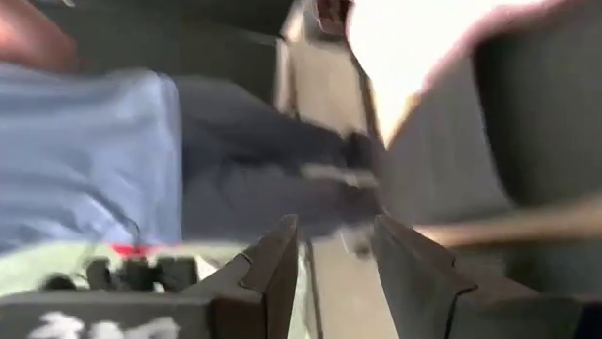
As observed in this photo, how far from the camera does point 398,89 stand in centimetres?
25.9

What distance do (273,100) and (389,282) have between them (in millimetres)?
2584

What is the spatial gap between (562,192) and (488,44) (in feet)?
0.287

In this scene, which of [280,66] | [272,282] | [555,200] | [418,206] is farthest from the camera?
[280,66]

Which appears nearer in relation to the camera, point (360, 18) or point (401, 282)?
point (401, 282)

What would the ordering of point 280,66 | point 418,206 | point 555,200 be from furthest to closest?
point 280,66 > point 418,206 > point 555,200

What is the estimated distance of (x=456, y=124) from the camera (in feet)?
0.542

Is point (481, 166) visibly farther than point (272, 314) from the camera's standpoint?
Yes

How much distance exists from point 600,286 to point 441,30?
0.155 meters

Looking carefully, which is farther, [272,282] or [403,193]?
[403,193]

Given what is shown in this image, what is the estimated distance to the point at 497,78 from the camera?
0.172 m

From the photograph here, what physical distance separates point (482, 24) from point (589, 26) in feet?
0.146

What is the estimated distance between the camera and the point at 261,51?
2.491 m

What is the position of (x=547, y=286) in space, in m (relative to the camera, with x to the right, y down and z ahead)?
(0.127, 0.060, 0.159)

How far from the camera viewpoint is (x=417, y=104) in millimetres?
199

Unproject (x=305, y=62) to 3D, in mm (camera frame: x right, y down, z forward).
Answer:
(34, -736, 2171)

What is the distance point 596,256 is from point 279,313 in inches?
6.30

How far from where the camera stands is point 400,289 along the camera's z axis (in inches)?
3.22

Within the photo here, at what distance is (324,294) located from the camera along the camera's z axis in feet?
6.456

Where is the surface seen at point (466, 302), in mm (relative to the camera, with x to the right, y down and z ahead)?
(29, 23, 54)

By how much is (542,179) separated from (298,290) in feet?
7.106

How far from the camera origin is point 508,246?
0.181 metres

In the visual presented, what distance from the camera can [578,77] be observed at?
0.471ft
